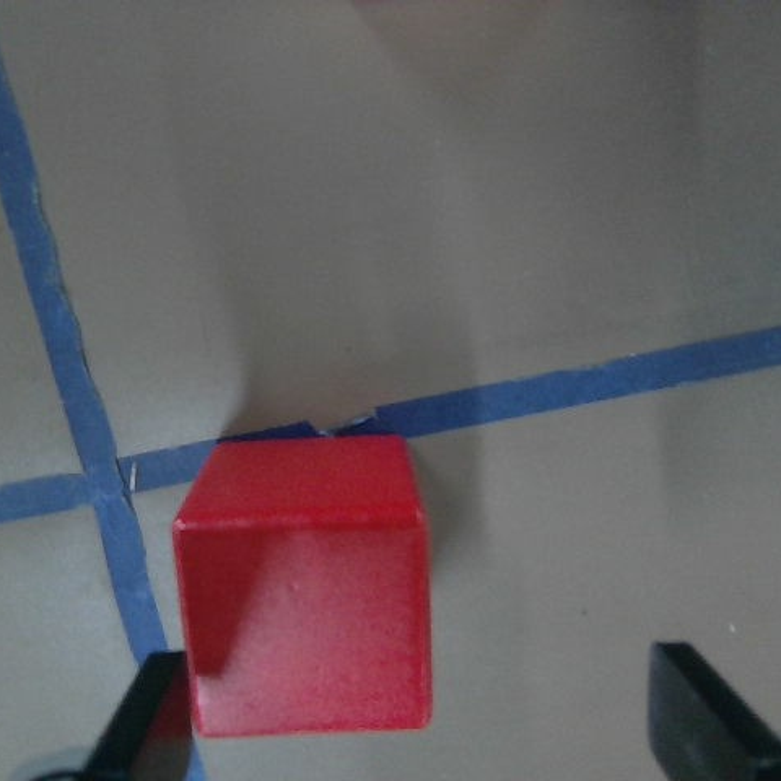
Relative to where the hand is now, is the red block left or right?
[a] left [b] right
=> [a] left
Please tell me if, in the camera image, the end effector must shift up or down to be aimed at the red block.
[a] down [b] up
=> [b] up
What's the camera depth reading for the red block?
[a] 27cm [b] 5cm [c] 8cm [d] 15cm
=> [d] 15cm
